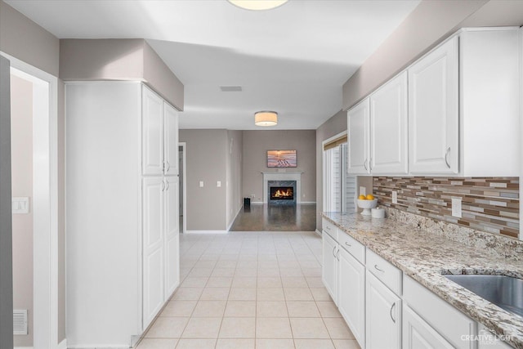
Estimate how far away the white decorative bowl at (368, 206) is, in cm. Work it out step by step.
Edge pixels: (357, 203), (377, 203)
True size ≈ 21.7 cm
Apparent size = 377 - 357 = 20 px
Focal length ≈ 280 px
Depth = focal length · true size / apparent size = 280 · 21.7 / 20 = 303.8 cm
